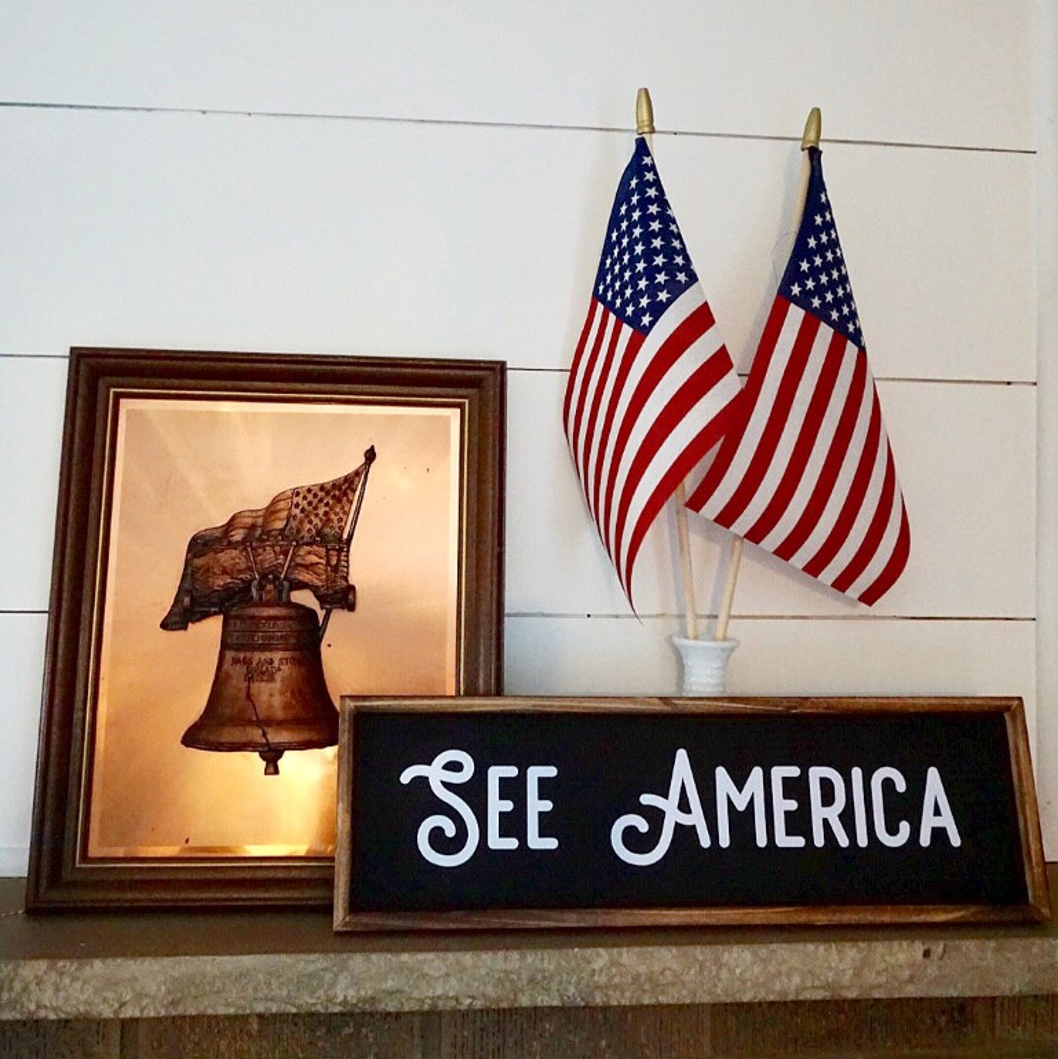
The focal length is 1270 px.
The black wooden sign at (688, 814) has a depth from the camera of 910 mm.
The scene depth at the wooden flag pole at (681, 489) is 995 mm.
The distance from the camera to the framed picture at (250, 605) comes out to 976 mm.
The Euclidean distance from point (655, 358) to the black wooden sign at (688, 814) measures 336 mm.
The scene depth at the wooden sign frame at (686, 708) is 922 mm.
